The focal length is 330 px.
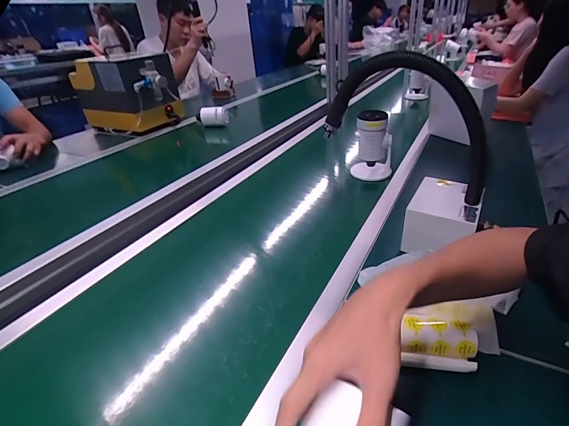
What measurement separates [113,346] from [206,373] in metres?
1.015

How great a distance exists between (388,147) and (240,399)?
0.756 metres

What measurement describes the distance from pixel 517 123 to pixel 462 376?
49.63 inches

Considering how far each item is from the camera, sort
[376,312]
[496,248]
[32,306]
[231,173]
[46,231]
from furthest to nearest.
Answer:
[46,231] > [231,173] > [32,306] > [496,248] > [376,312]

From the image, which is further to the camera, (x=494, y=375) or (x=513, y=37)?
(x=513, y=37)

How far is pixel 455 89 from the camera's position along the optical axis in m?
0.560

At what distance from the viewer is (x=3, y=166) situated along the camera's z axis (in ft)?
3.939

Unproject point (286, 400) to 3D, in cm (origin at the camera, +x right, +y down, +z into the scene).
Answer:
(0.3, 15.5, 27.6)

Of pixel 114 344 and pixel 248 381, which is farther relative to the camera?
pixel 114 344

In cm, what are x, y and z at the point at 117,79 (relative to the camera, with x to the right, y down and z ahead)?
(-62.0, -50.6, 134.3)

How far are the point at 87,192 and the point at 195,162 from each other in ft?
1.507

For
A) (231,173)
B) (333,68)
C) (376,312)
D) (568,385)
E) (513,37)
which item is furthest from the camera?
(513,37)

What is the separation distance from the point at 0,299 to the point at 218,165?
0.647 meters

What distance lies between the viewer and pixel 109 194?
1.508 metres

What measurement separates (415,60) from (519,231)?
336mm

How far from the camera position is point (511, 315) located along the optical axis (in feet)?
1.628

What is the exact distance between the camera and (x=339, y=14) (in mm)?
1517

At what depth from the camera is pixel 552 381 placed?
15.82 inches

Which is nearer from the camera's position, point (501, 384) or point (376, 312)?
point (376, 312)

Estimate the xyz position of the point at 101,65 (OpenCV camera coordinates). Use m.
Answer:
(-0.683, -0.558, 1.354)

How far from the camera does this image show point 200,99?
2.246 metres

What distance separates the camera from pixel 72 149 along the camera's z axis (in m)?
1.583

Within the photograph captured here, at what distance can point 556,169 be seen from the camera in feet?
4.163
